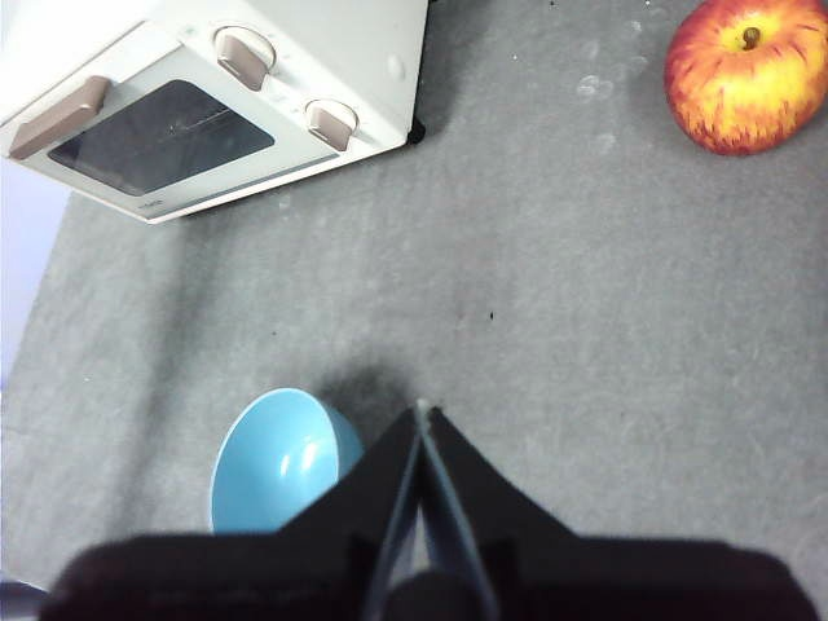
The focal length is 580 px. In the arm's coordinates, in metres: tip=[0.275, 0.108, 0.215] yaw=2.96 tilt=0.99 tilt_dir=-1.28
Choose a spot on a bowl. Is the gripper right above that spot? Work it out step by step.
Bowl: pixel (283, 462)
Going straight down, the gripper lands at: (658, 523)
Offset right in the picture ≈ -0.257 m
Offset up in the picture ≈ 0.055 m
Picture right, in the arm's axes = (cos(yaw), sin(yaw)) = (cos(2.96), sin(2.96)) = (-0.984, 0.181)
Picture up, in the arm's axes = (-sin(yaw), cos(yaw)) = (-0.181, -0.984)
Move = offset right × picture right + offset up × picture up = -0.257 × (-0.984, 0.181) + 0.055 × (-0.181, -0.984) = (0.243, -0.101) m
New position = tip + move = (0.275, 0.108) + (0.243, -0.101) = (0.518, 0.007) m
Distance to move = √(0.243² + (-0.101)²) = 0.263 m
Lined up (within 0.02 m)? 0.263 ≥ 0.02, so no
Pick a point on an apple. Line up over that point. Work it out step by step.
Apple: pixel (747, 75)
Going straight down, the gripper lands at: (658, 523)
Offset right in the picture ≈ 0.089 m
Offset up in the picture ≈ 0.185 m
Picture right, in the arm's axes = (cos(yaw), sin(yaw)) = (cos(2.96), sin(2.96)) = (-0.984, 0.181)
Picture up, in the arm's axes = (-sin(yaw), cos(yaw)) = (-0.181, -0.984)
Move = offset right × picture right + offset up × picture up = 0.089 × (-0.984, 0.181) + 0.185 × (-0.181, -0.984) = (-0.121, -0.166) m
New position = tip + move = (0.275, 0.108) + (-0.121, -0.166) = (0.154, -0.058) m
Distance to move = √((-0.121)² + (-0.166)²) = 0.205 m
Lined up already (within 0.02 m)? 0.205 ≥ 0.02, so no
